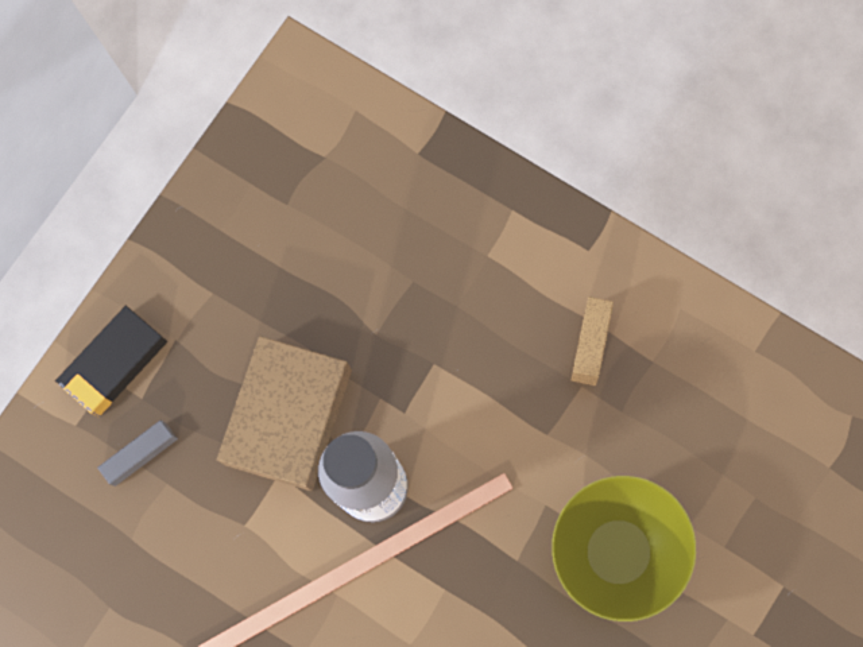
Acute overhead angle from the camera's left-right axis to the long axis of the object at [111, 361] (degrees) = 49
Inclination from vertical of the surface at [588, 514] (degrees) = 40
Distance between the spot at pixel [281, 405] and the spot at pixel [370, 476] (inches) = 6
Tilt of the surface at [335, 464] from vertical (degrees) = 90
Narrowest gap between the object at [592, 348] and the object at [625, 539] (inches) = 3
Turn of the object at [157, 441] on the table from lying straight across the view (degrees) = 38
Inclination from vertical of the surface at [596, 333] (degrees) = 90
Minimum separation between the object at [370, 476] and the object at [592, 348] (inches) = 5
